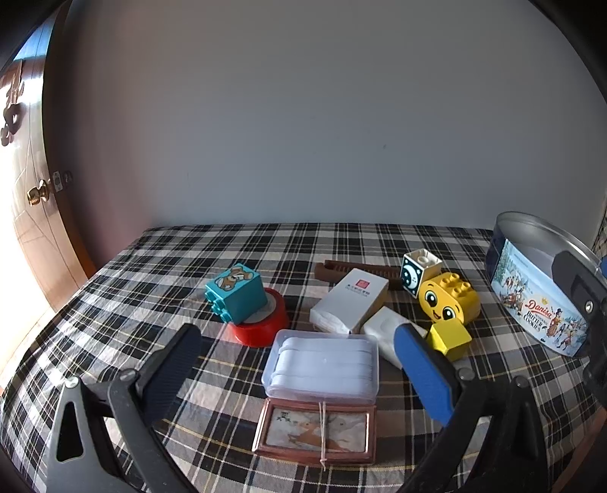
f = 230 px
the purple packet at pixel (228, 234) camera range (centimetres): not visible
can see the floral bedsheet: no
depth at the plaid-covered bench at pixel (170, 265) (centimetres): 32.6
